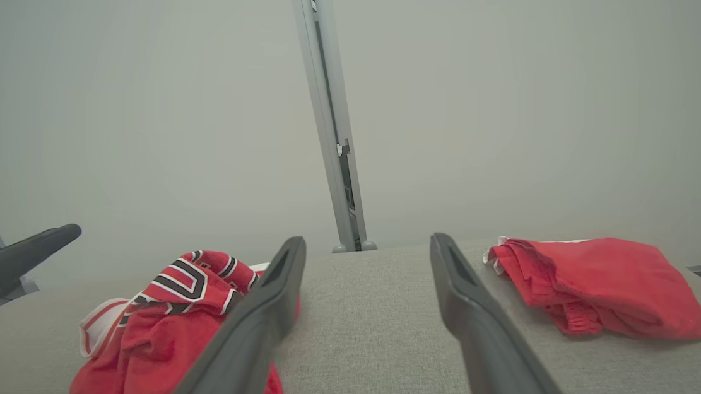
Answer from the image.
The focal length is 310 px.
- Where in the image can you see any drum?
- I can't find the drum in this picture.
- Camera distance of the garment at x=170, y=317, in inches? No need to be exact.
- 8 inches
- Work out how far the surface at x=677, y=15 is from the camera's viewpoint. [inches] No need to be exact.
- 22 inches
